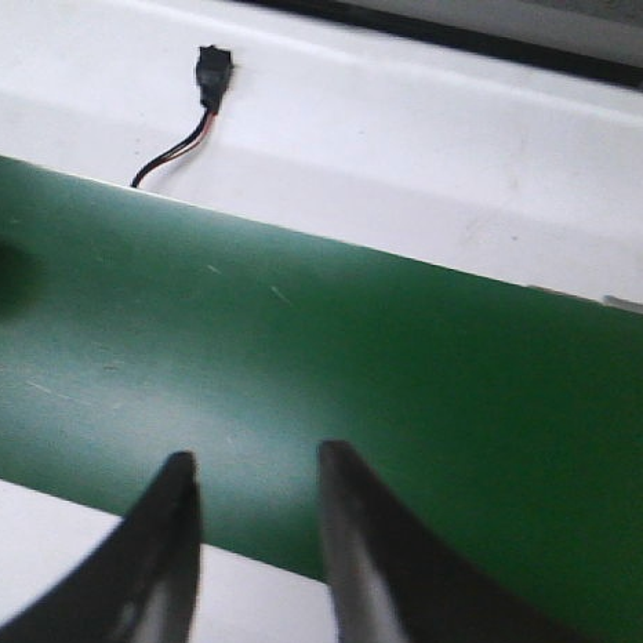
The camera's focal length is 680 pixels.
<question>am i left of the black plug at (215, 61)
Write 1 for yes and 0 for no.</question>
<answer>0</answer>
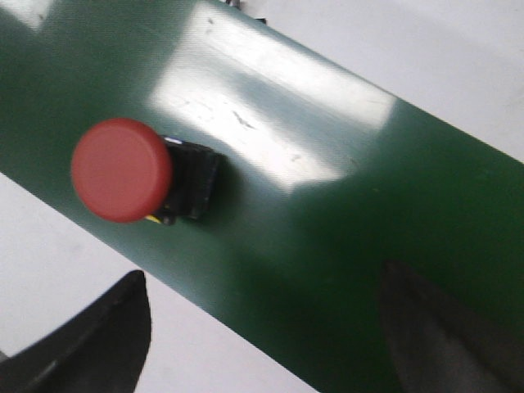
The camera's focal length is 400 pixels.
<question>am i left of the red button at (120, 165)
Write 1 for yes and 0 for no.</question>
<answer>0</answer>
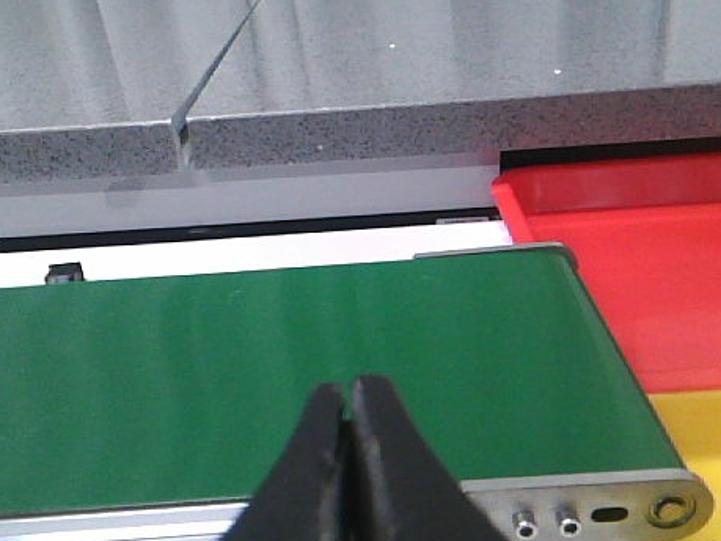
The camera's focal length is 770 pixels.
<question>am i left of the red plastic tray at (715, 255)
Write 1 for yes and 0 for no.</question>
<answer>1</answer>
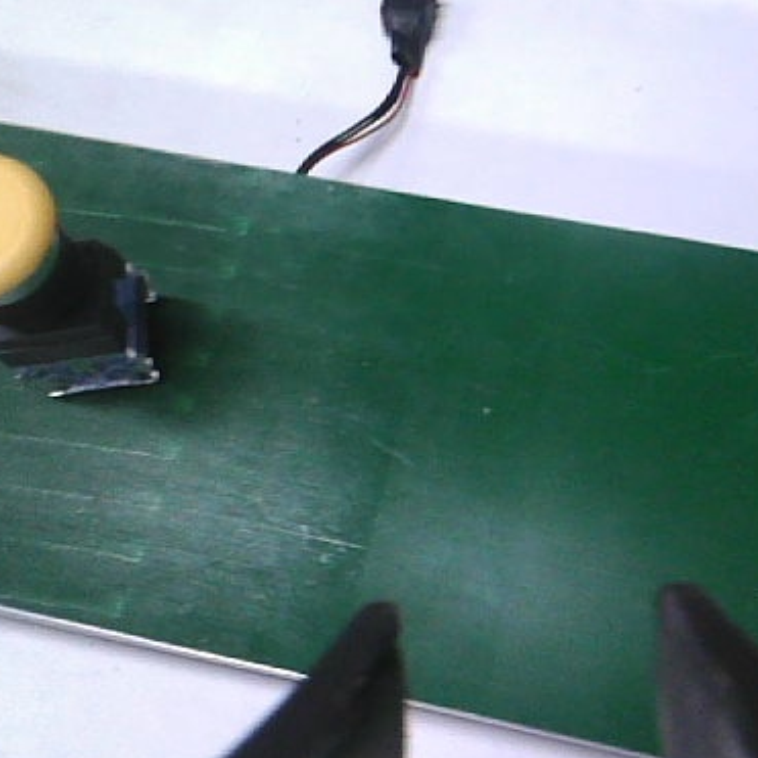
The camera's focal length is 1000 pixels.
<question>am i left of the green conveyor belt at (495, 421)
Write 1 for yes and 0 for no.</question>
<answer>0</answer>
